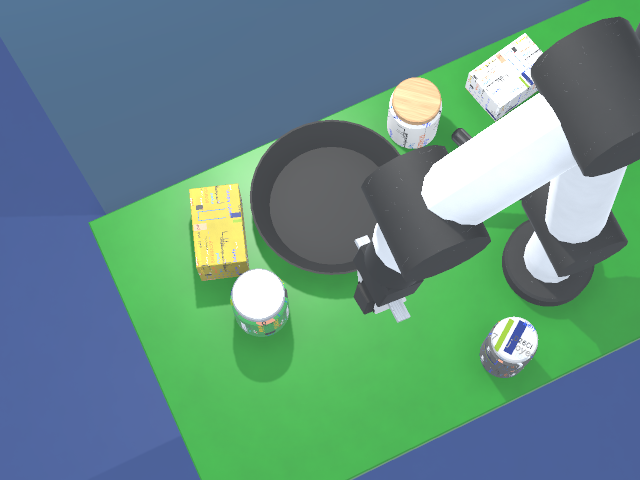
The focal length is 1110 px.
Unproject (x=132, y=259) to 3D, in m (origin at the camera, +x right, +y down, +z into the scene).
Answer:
(-0.277, 0.029, 1.645)

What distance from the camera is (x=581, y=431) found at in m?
2.458

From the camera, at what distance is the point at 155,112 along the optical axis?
2.250 metres

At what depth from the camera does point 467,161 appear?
1.072 meters

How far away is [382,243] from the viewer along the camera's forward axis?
3.877 feet

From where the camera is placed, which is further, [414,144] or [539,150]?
[414,144]

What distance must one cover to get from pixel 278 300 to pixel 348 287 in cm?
14.6

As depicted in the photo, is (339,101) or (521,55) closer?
(521,55)

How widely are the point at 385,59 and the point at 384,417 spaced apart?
1.165m

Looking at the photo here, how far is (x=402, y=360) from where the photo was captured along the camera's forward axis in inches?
62.91

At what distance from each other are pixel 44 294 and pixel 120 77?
70.9 cm

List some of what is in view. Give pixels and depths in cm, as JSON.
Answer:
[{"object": "jar", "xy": [509, 347], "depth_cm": 148.5}]

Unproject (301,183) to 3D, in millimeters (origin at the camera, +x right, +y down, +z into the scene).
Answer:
(-28, -85, 1674)

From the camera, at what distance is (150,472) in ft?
7.998

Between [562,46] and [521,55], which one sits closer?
[562,46]

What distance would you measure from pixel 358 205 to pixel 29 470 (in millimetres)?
1182

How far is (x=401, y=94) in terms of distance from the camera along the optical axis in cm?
161.0

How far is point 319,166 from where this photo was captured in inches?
66.23
